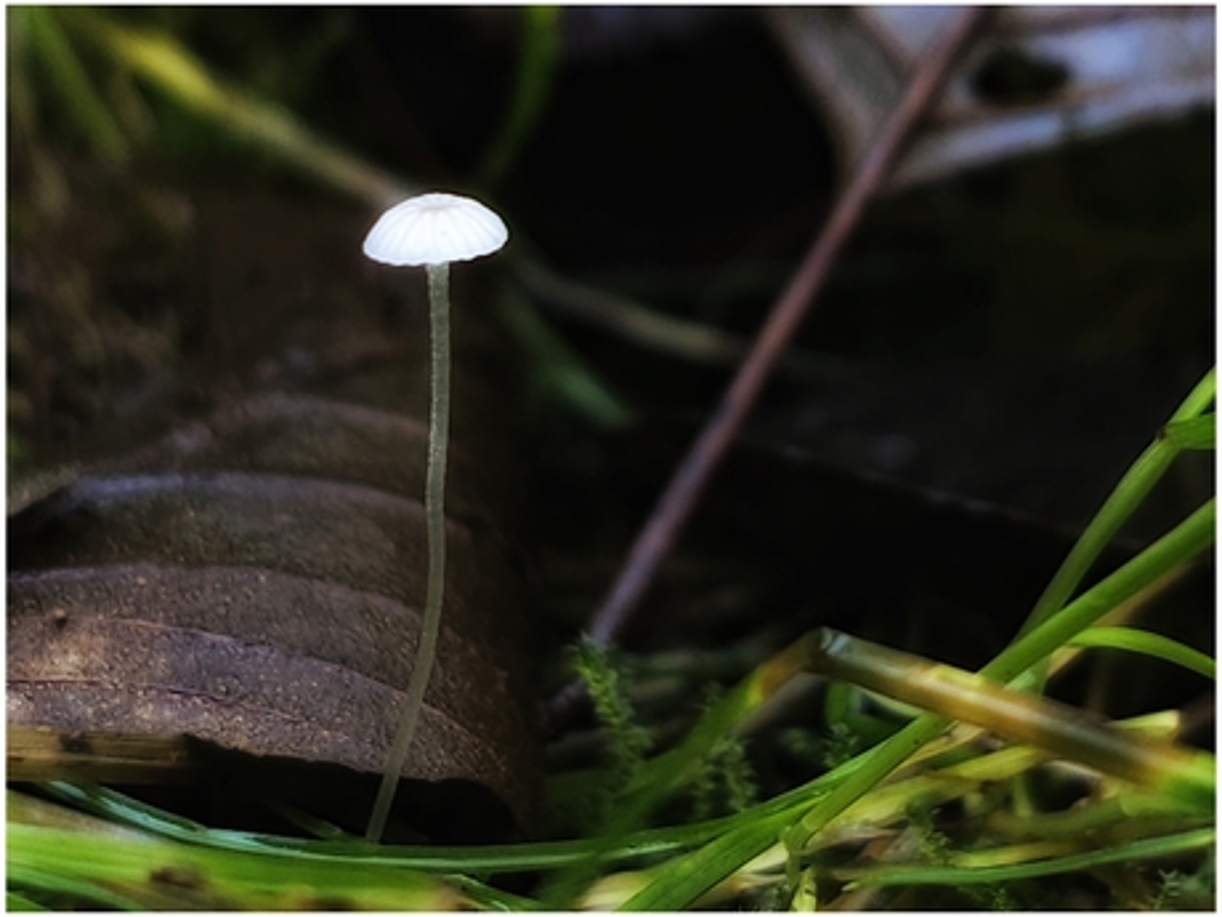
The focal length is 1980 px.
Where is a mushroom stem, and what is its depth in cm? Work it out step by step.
Location: (434, 551)
Endpoints: (375, 838), (444, 264)
Size in pixels = √((444 − 375)² + (838 − 264)²) = 578 px
True size ≈ 3.1 cm
Depth = focal length × true size ÷ size in pixels = 1980 × 3.1 ÷ 578 = 10.6 cm
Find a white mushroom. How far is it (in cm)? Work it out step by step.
Location: (429, 248)
Endpoints: (375, 838), (444, 195)
Size in pixels = √((444 − 375)² + (838 − 195)²) = 647 px
True size ≈ 3.4 cm
Depth = focal length × true size ÷ size in pixels = 1980 × 3.4 ÷ 647 = 10.4 cm
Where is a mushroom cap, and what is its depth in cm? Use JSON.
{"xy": [434, 232], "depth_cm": 10.3}
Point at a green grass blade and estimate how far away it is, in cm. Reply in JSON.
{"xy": [1148, 647], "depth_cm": 11.0}
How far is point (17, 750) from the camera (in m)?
0.11
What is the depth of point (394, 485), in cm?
12.9
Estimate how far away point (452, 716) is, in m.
0.11
